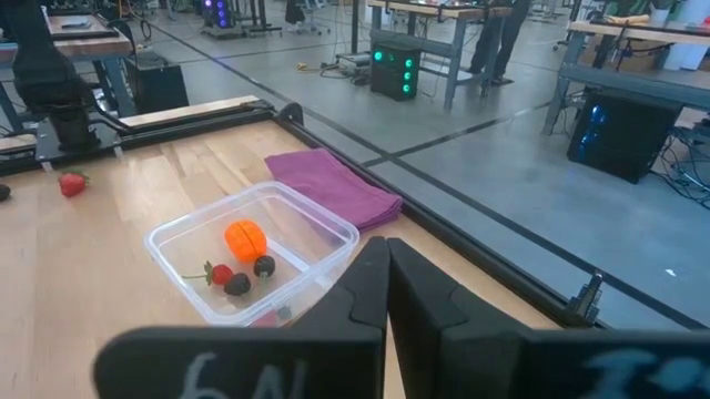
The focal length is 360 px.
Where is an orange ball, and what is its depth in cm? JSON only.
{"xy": [245, 237], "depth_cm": 40.5}
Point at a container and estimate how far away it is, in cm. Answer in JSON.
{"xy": [312, 238], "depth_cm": 45.5}
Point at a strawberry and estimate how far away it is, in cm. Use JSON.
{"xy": [72, 181], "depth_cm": 54.2}
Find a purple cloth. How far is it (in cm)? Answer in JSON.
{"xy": [306, 170], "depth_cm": 59.6}
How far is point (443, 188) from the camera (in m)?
2.222
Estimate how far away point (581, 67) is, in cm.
264.3
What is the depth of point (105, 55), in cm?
161.7
